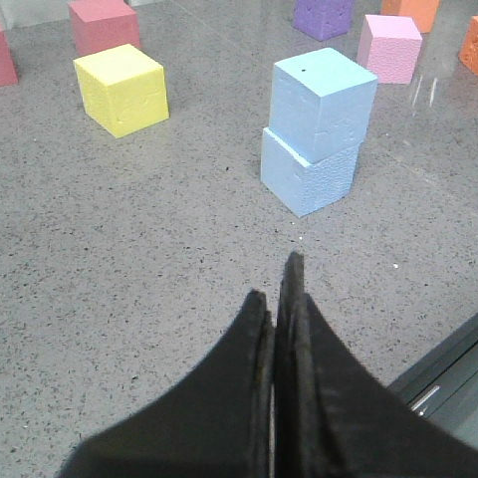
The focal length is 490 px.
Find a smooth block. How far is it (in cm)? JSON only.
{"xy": [324, 94], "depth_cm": 34.7}
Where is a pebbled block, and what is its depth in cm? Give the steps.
Location: (389, 44)
Endpoints: (359, 44), (418, 54)
Size in pixels = √((418 − 359)² + (54 − 44)²) = 60 px
Actual size ≈ 7.6 cm
Depth = focal length × actual size ÷ size in pixels = 490 × 7.6 ÷ 60 = 62.1 cm
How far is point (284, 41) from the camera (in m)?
0.677
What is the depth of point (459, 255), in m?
0.410
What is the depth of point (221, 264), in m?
0.382
